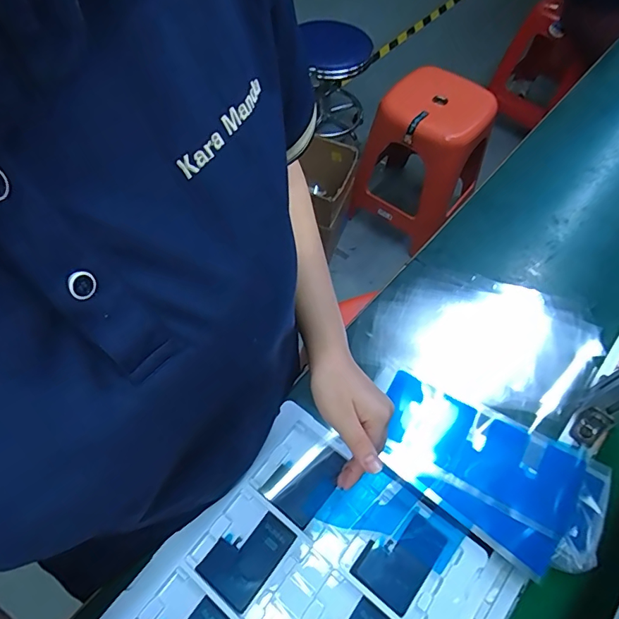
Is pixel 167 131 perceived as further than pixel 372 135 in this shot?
No

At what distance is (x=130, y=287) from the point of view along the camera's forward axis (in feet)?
0.661

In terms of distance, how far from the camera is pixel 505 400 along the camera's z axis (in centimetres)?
58.6

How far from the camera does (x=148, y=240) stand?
199mm

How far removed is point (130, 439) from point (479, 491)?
1.330 feet

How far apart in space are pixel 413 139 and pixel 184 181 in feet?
3.907

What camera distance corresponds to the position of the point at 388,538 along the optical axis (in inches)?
19.13

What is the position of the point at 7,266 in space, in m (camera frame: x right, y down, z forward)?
(-0.111, -0.016, 0.166)

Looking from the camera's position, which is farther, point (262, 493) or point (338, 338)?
point (262, 493)

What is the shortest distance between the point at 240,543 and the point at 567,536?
343mm

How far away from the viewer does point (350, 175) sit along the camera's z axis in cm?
140.4

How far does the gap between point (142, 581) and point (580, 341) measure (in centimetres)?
61.2

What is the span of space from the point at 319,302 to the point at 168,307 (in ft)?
0.763

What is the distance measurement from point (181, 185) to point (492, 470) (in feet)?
1.532

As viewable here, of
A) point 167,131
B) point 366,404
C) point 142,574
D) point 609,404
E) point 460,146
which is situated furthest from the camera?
point 460,146

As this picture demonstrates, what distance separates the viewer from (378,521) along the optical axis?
494mm

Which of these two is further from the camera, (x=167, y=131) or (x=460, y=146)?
(x=460, y=146)

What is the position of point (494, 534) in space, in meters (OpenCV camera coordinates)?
(0.194, 0.236, 0.471)

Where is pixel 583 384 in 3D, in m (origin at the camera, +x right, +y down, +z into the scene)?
(0.356, 0.098, 0.584)

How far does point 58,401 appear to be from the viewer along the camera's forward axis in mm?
197

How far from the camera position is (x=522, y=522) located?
47.4cm

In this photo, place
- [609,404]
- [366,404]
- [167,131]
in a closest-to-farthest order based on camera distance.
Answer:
[167,131], [366,404], [609,404]

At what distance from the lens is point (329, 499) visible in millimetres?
510
